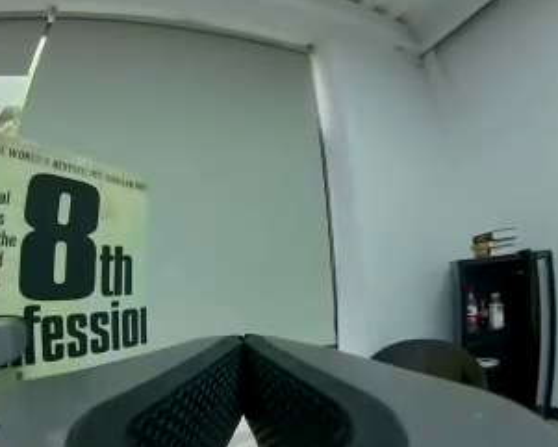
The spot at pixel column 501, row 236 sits 4 feet from the camera.
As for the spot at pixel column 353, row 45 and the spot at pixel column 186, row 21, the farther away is the spot at pixel column 353, row 45.
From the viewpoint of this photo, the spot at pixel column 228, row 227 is 5 feet away.
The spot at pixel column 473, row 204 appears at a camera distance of 6 feet.
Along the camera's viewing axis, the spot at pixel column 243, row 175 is 5 feet out.
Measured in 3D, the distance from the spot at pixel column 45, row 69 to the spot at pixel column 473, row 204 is 10 feet.
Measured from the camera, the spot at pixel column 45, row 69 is 4 feet away.
